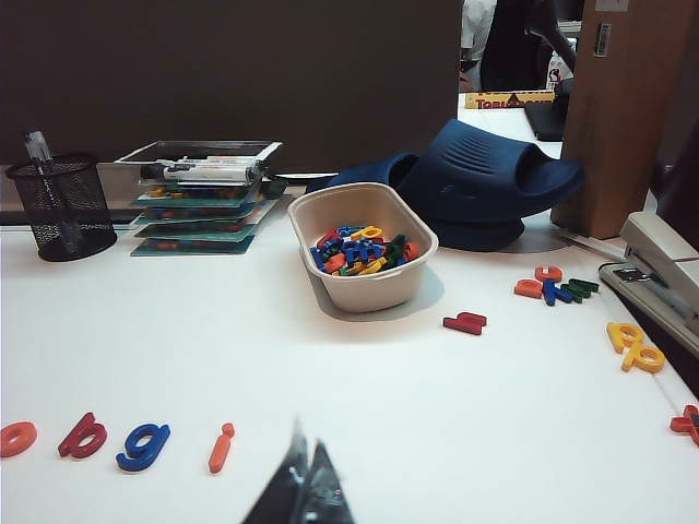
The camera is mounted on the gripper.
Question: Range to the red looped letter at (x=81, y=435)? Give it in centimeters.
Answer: 32 cm

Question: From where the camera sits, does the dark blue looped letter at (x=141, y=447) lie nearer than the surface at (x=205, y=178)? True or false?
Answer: true

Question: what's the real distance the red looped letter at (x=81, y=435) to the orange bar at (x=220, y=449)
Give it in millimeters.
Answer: 94 mm

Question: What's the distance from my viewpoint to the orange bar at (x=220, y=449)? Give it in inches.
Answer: 12 in

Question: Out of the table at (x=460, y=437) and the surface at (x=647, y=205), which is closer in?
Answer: the table at (x=460, y=437)

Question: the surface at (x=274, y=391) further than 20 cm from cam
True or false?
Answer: true

